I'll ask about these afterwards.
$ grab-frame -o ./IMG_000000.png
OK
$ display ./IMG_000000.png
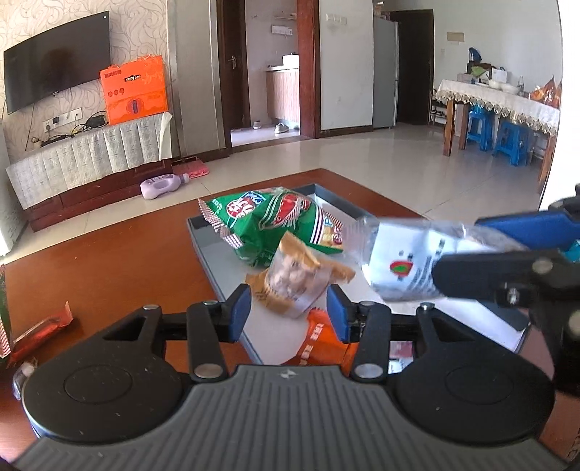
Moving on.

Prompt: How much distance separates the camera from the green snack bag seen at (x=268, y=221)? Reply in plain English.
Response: The distance between the camera and the green snack bag seen at (x=268, y=221) comes out to 22 centimeters.

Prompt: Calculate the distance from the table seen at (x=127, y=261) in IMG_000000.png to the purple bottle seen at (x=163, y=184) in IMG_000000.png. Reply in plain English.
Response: The purple bottle seen at (x=163, y=184) in IMG_000000.png lies at a distance from the table seen at (x=127, y=261) in IMG_000000.png of about 139 centimeters.

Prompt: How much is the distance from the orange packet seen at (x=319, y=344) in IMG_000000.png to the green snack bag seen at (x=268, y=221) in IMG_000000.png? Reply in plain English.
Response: The vector from the orange packet seen at (x=319, y=344) in IMG_000000.png to the green snack bag seen at (x=268, y=221) in IMG_000000.png has a length of 11 centimeters.

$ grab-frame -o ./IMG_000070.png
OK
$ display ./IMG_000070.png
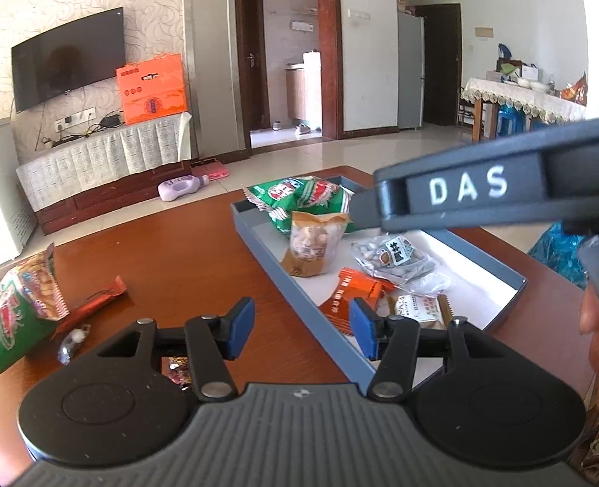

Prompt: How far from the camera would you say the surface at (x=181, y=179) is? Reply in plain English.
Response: Measured from the camera, the surface at (x=181, y=179) is 165 centimeters away.

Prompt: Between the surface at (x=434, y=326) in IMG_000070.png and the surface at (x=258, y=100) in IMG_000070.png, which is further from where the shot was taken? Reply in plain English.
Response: Depth comparison of the surface at (x=258, y=100) in IMG_000070.png and the surface at (x=434, y=326) in IMG_000070.png: the farther is the surface at (x=258, y=100) in IMG_000070.png.

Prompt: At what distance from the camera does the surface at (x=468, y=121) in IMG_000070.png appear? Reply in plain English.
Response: Looking through the camera, the surface at (x=468, y=121) in IMG_000070.png is about 343 centimeters away.

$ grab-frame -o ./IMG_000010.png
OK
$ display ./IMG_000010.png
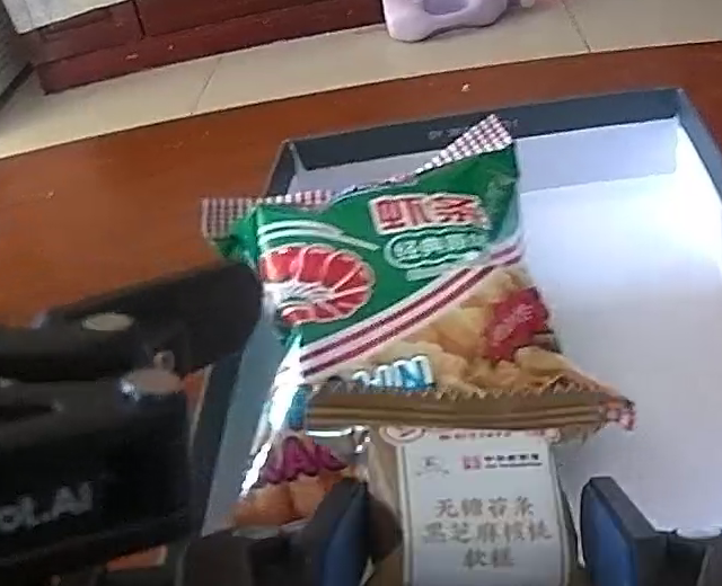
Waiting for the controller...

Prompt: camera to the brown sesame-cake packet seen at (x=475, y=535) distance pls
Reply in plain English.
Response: The brown sesame-cake packet seen at (x=475, y=535) is at a depth of 12 centimeters.

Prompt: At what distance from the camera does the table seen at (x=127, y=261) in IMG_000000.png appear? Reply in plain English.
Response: Judging by eye, the table seen at (x=127, y=261) in IMG_000000.png is 27 centimeters from the camera.

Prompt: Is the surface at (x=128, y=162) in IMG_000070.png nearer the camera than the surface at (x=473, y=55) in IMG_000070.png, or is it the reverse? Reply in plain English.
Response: Of the surface at (x=473, y=55) in IMG_000070.png and the surface at (x=128, y=162) in IMG_000070.png, the one nearer the lens is the surface at (x=128, y=162) in IMG_000070.png.

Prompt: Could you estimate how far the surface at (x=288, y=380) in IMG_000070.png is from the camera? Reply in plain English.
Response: The distance from the camera to the surface at (x=288, y=380) in IMG_000070.png is 19 centimeters.

